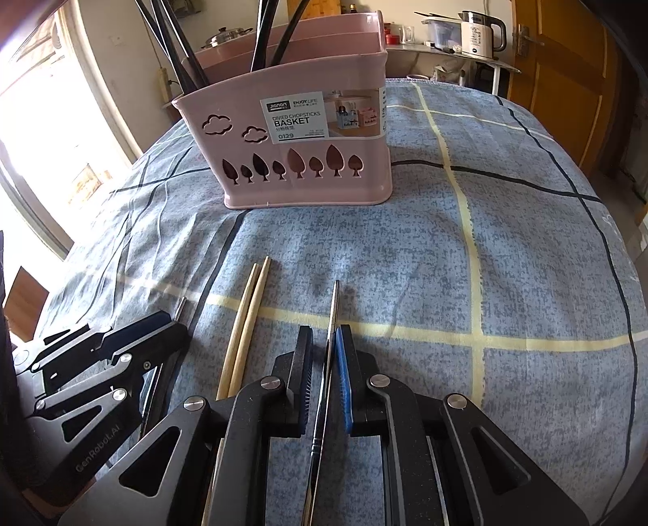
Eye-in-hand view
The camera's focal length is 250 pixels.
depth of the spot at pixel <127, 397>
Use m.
Its depth is about 0.074 meters.
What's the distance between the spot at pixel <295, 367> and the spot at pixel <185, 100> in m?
About 0.176 meters, straight-line.
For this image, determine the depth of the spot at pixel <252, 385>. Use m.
The spot at pixel <252, 385> sits about 0.076 meters away.
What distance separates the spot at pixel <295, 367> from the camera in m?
Maybe 0.089 meters.
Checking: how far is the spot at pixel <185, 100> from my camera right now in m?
Maybe 0.120 meters.
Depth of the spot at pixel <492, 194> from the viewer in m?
Maybe 0.162 meters.
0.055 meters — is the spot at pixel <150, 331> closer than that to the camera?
no
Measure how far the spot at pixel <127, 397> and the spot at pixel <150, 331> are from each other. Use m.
Roughly 0.063 meters.
